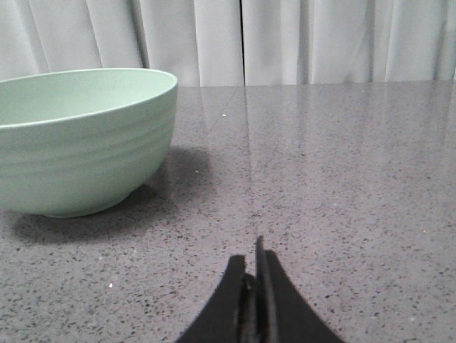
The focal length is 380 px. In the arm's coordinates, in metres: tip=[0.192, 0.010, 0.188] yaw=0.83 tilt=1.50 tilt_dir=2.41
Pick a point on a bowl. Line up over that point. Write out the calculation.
Bowl: at (85, 134)
Spot straight below the gripper: below the image
Offset right in the image ≈ -0.108 m
Offset up in the image ≈ 0.145 m
Image right, in the arm's axes = (cos(yaw), sin(yaw)) = (cos(0.83), sin(0.83)) = (0.675, 0.738)
Image up, in the arm's axes = (-sin(yaw), cos(yaw)) = (-0.738, 0.675)
Move = offset right × image right + offset up × image up = -0.108 × (0.675, 0.738) + 0.145 × (-0.738, 0.675) = (-0.180, 0.018) m
Target = tip + move = (0.192, 0.010) + (-0.180, 0.018) = (0.012, 0.028) m
Distance to move = √((-0.180)² + 0.018²) = 0.181 m
Lined up before the move (within 0.02 m)? 0.181 ≥ 0.02, so no
